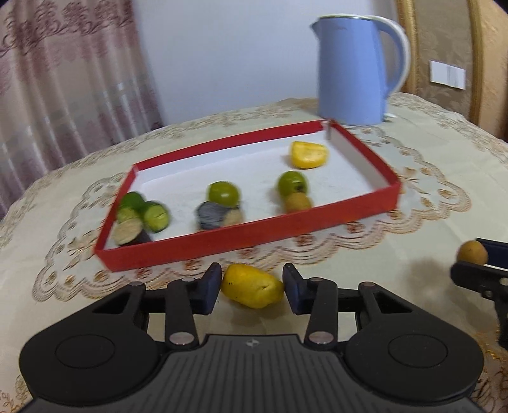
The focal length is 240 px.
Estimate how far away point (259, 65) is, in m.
1.006
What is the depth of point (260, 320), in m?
0.158
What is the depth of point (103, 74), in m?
0.846
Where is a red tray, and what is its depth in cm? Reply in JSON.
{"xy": [256, 157], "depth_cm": 34.4}
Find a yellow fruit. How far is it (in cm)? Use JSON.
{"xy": [246, 284], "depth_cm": 13.3}
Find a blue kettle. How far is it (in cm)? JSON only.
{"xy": [353, 92], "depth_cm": 38.5}
